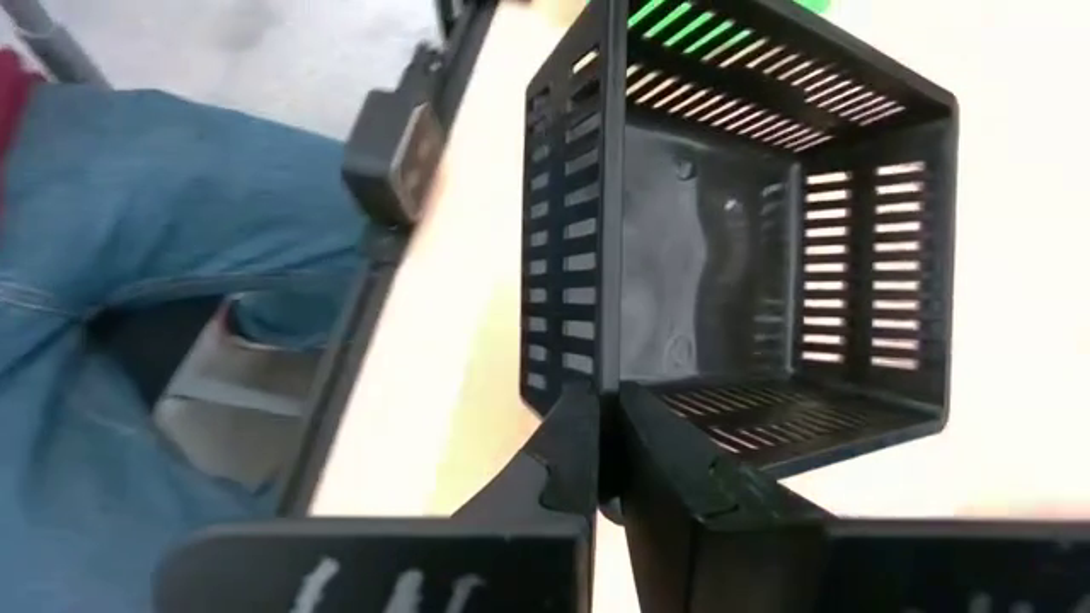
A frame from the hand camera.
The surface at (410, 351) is 0 millimetres above the table.
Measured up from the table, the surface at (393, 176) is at 49 millimetres.
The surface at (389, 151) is 51 millimetres above the table.
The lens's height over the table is 260 millimetres.
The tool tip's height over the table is 151 millimetres.
